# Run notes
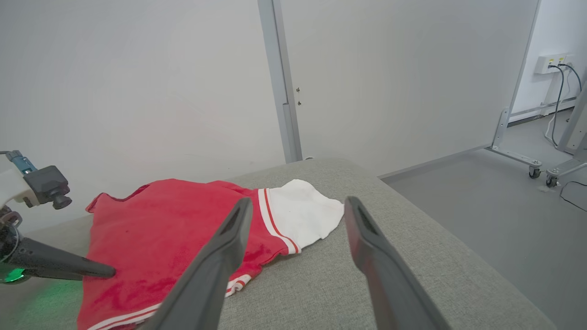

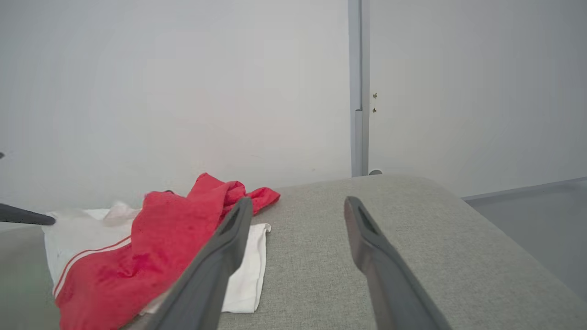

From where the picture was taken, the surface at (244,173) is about 0.60 meters away.
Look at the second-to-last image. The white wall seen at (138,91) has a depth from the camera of 0.50 meters.
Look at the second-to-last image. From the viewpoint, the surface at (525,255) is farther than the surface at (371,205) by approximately 0.30 meters.
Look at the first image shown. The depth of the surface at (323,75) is 0.66 meters.
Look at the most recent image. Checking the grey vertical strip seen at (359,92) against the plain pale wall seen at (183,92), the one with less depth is the plain pale wall.
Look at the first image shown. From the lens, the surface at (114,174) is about 0.55 meters away.
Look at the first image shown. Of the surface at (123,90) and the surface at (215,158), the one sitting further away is the surface at (215,158).
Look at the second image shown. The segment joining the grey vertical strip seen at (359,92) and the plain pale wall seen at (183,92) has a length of 0.43 meters.
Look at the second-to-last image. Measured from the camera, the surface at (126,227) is 0.31 meters away.
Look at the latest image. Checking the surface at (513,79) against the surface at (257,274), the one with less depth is the surface at (257,274).
